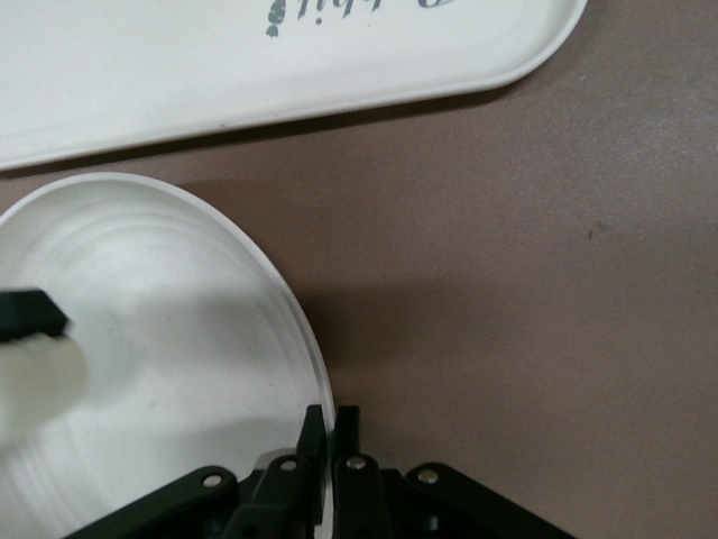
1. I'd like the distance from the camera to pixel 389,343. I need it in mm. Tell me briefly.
The camera sees pixel 389,343 at a depth of 170 mm.
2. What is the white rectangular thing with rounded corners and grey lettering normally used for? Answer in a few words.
Holding or serving items
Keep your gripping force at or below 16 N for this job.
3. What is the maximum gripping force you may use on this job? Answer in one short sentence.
My gripping force may be at most 16 N.
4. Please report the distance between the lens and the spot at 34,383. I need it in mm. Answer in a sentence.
The range from the camera to the spot at 34,383 is 187 mm.
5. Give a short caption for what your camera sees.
Gripper at the rim of a white dish
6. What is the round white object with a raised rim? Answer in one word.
Plate
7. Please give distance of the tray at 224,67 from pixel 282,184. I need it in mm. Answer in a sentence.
Pixel 282,184 lies at a distance from the tray at 224,67 of about 53 mm.
